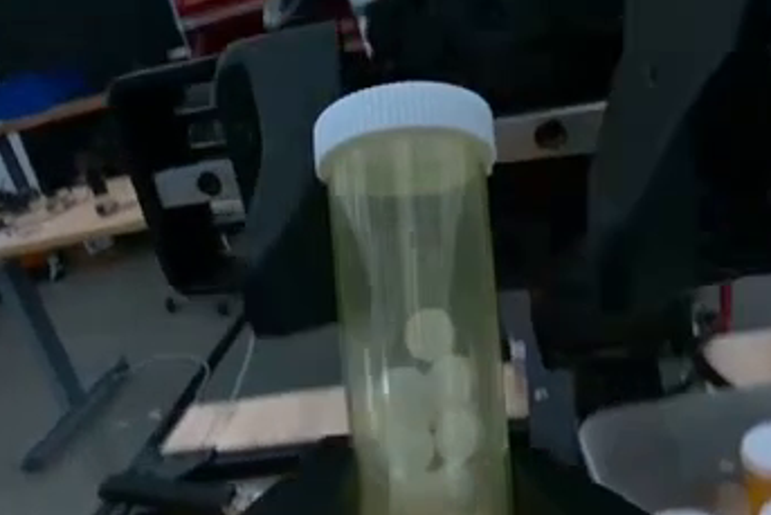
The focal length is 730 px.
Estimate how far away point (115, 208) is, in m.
2.23
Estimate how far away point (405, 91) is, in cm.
9.7
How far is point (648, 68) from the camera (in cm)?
10.6
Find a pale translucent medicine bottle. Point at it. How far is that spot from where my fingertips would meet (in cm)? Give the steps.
Where the fingertips would meet: pixel (442, 484), depth ≈ 11.0 cm
Pale translucent medicine bottle: pixel (403, 133), depth ≈ 9.7 cm
Forward = object depth - fingertip depth = 9.7 - 11.0 = -1.3 cm
Right of the fingertips ≈ -0.6 cm
Down from the fingertips ≈ -4.9 cm
Straight-line distance = sqrt(forward^2 + right^2 + down^2) = sqrt((-1.3)^2 + (-0.6)^2 + (-4.9)^2) = 5.1 cm
